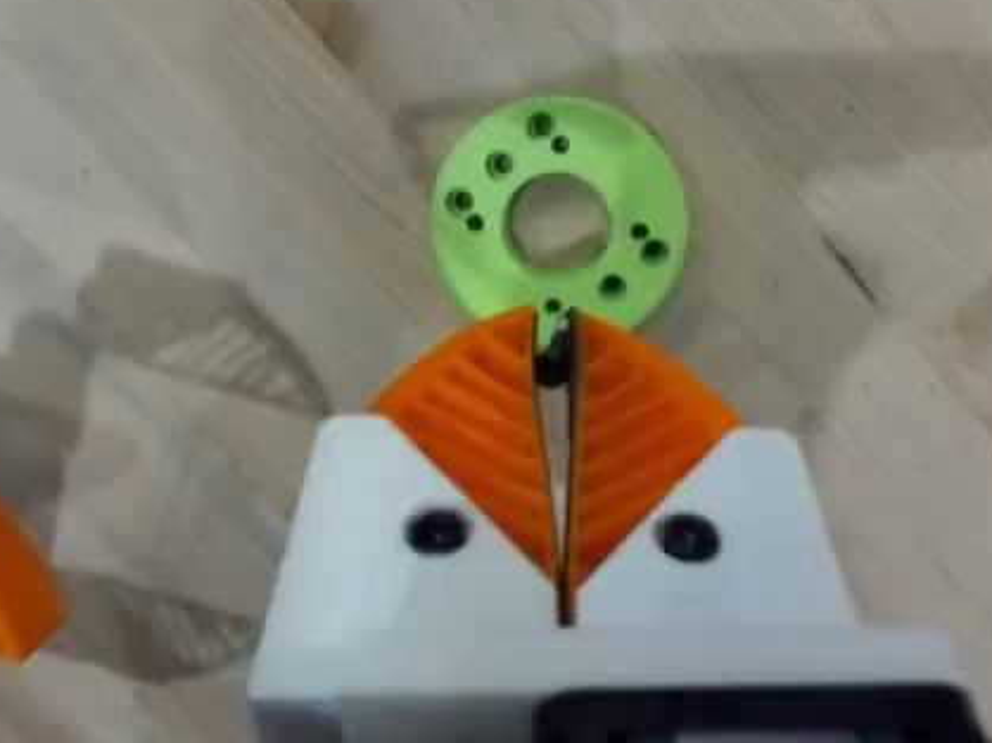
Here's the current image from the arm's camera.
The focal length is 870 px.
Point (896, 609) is 0.0 cm above the tabletop.
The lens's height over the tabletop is 31.5 cm.
